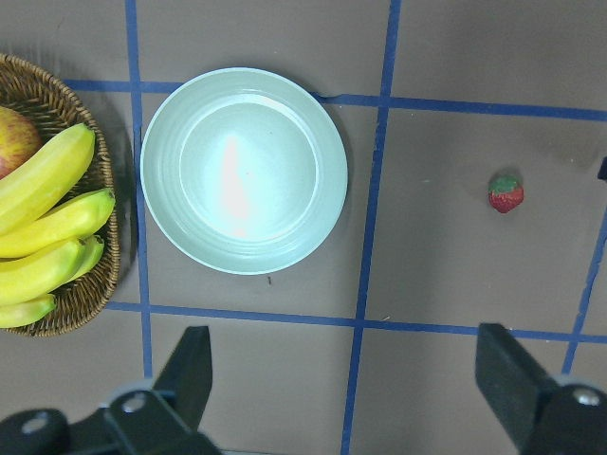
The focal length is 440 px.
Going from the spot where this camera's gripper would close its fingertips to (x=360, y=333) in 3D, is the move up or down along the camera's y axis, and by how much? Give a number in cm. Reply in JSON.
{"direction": "down", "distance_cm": 8.2}

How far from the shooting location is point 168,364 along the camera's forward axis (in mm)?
118

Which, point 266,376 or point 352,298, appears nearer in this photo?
point 352,298

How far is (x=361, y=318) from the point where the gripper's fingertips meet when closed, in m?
0.341

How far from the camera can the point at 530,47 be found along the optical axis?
402 millimetres

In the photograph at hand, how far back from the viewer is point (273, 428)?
542 millimetres

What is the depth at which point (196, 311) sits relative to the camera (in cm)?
49.6

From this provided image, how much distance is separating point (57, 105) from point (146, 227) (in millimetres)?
142

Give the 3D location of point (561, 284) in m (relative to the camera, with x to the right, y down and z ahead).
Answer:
(0.267, 0.063, 0.472)

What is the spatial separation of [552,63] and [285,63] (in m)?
0.246

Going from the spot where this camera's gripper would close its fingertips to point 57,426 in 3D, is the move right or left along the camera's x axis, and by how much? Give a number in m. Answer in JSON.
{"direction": "left", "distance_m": 0.065}

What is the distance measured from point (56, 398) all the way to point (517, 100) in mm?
614

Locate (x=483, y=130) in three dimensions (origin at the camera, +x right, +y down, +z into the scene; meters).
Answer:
(0.165, -0.092, 0.426)

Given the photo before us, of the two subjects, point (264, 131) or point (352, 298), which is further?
point (352, 298)

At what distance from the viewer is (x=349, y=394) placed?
523 mm

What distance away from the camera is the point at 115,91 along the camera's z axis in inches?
16.80

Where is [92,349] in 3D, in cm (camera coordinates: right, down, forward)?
(-25.4, 14.3, 51.5)

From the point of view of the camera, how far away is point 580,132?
0.424m

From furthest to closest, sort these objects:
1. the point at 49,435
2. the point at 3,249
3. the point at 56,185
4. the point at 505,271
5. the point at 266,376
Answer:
the point at 266,376 > the point at 505,271 > the point at 3,249 > the point at 56,185 > the point at 49,435

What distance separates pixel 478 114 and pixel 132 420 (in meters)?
0.410

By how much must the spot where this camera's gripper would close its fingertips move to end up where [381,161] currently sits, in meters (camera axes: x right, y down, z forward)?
(0.058, -0.102, 0.280)

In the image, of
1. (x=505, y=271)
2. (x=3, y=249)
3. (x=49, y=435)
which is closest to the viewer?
(x=49, y=435)

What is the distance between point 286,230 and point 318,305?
0.315 ft

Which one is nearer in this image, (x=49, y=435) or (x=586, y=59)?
(x=49, y=435)

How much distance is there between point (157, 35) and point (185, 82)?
0.048 m

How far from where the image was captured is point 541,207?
0.447 m

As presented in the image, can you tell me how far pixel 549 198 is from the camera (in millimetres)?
444
